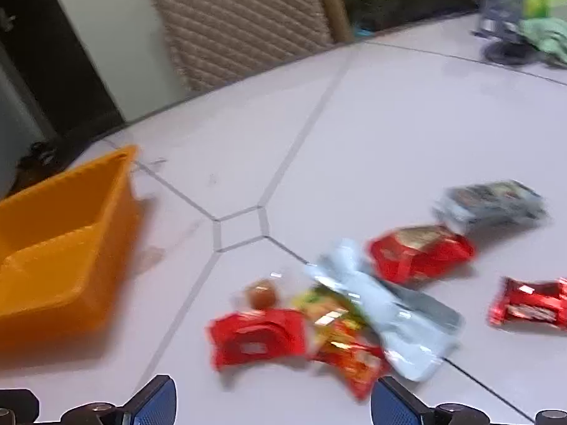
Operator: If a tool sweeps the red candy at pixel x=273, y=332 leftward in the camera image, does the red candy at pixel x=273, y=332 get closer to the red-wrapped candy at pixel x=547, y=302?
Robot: no
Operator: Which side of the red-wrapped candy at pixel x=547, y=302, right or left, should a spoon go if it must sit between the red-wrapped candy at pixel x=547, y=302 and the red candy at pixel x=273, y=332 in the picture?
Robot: left
